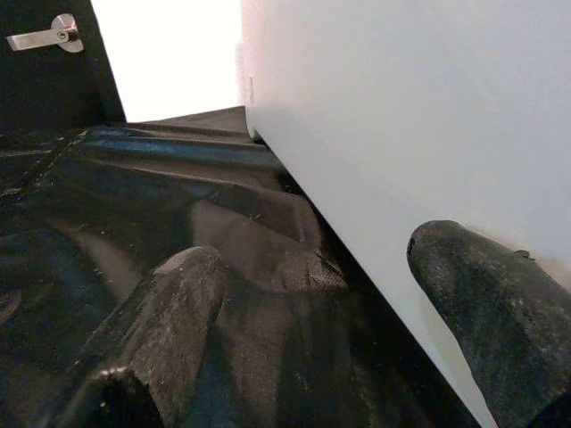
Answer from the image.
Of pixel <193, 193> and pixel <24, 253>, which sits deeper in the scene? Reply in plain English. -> Measured from the camera, the farther of pixel <193, 193> and pixel <24, 253> is pixel <193, 193>.
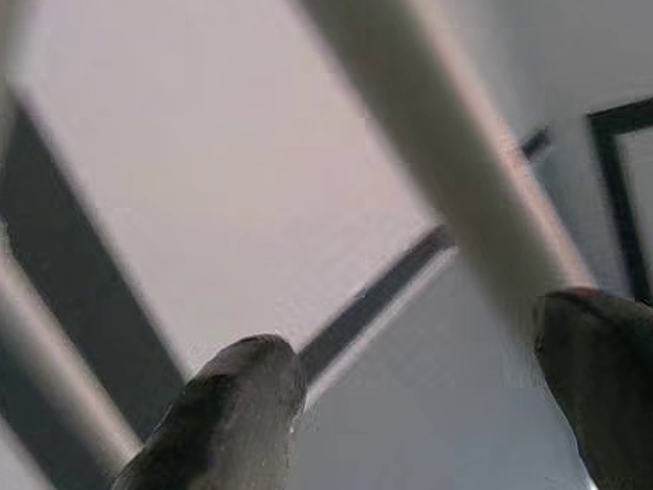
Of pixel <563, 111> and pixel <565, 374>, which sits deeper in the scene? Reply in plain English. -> Measured from the camera, the farther of pixel <563, 111> and pixel <565, 374> is pixel <563, 111>.
